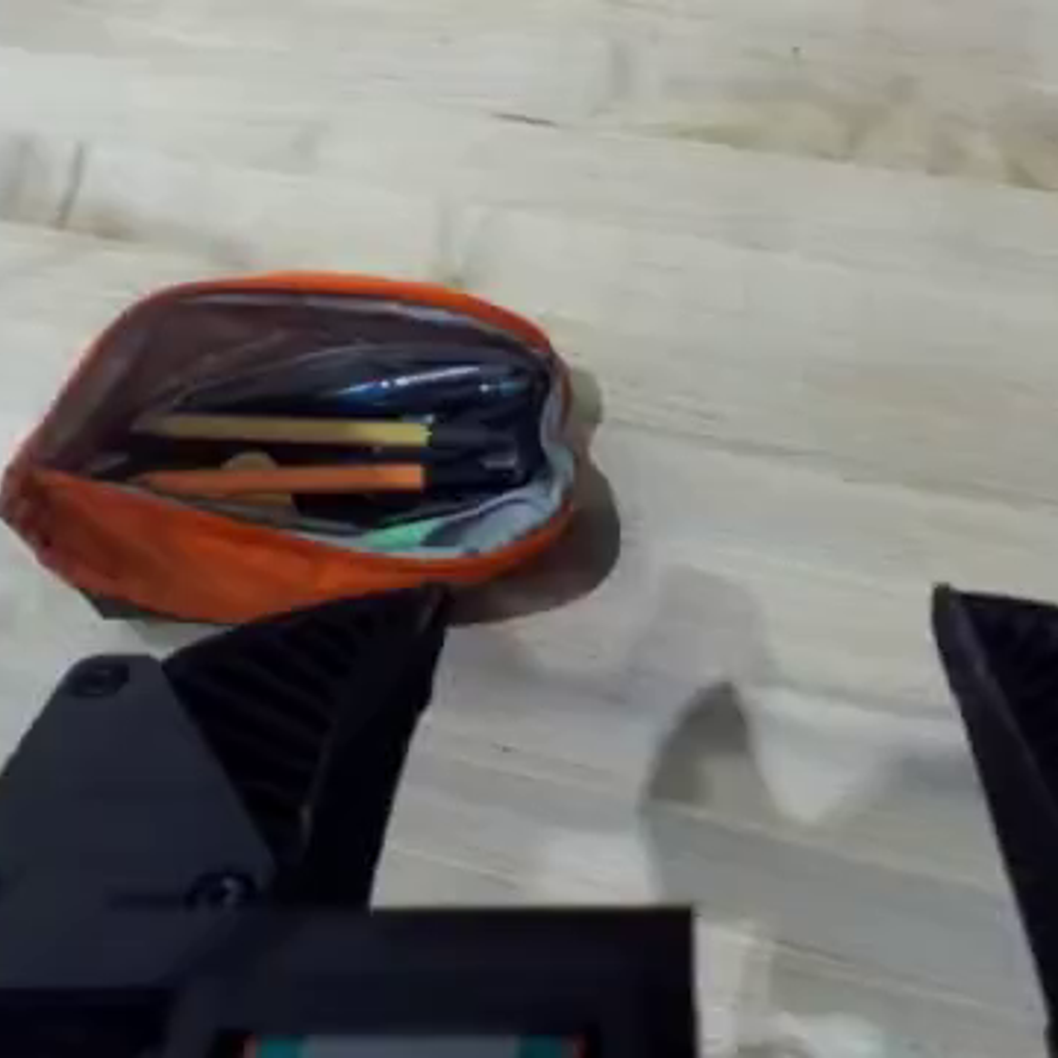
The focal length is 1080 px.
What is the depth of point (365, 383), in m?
0.44
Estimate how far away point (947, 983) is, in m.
0.40
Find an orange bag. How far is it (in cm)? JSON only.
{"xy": [192, 562], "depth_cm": 38.9}
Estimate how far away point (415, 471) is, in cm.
42.2
